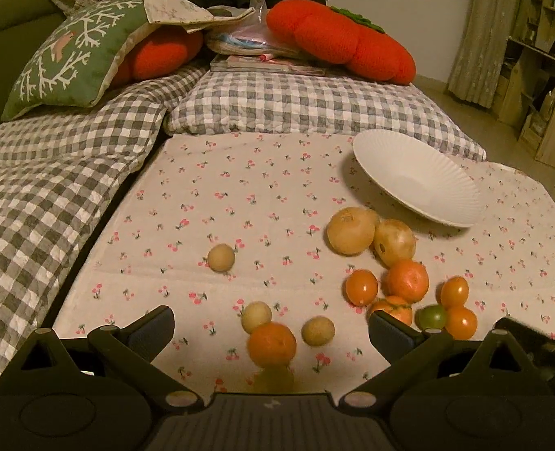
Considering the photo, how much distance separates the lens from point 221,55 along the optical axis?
64.6 centimetres

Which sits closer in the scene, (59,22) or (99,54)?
(99,54)

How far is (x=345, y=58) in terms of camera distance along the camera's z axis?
540 millimetres

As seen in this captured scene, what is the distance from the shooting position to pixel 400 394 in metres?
0.06

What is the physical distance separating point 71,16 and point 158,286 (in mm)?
673

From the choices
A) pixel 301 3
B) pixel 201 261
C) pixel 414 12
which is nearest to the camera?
pixel 201 261

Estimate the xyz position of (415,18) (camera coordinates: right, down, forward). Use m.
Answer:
(1.078, -1.627, 1.781)

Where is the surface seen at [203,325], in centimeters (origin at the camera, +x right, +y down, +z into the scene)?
(-6.7, 9.0, 25.9)

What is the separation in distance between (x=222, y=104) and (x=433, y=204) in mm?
371

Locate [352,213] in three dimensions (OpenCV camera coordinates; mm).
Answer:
(78, -13, 312)

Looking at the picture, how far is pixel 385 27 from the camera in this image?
1.89 meters

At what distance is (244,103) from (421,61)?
2.28 meters

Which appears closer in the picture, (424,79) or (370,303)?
(370,303)

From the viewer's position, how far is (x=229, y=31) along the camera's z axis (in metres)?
0.63

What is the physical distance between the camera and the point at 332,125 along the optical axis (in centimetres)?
50.5

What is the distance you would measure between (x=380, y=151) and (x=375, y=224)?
0.17 meters

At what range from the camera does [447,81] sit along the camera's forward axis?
2080 mm

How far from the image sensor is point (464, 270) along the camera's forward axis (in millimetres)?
315

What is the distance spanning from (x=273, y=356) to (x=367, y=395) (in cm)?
16.9

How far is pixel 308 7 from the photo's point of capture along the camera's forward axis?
0.54 meters

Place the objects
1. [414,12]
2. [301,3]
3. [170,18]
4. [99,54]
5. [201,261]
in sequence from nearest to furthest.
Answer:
[201,261] < [99,54] < [170,18] < [301,3] < [414,12]

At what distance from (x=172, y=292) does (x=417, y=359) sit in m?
0.25

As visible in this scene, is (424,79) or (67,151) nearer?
(67,151)
